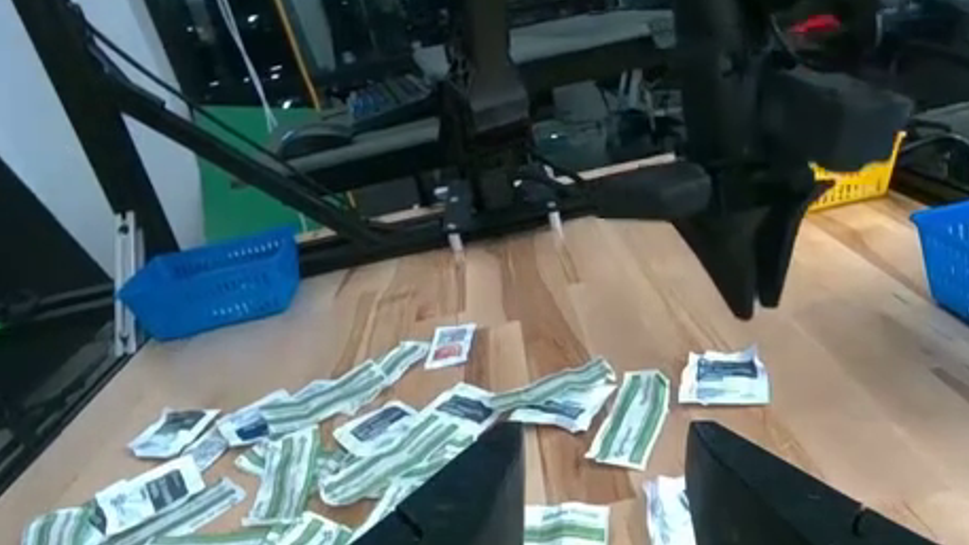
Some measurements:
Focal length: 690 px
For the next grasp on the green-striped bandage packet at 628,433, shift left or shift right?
right
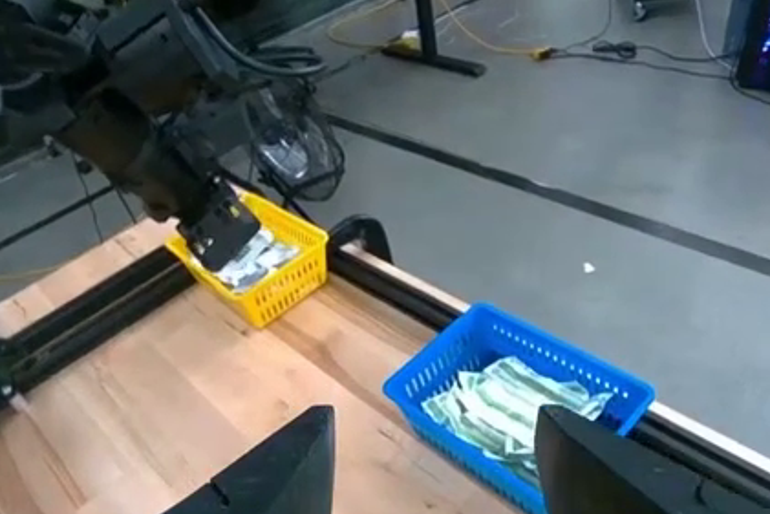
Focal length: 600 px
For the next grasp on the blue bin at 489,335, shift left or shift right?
right
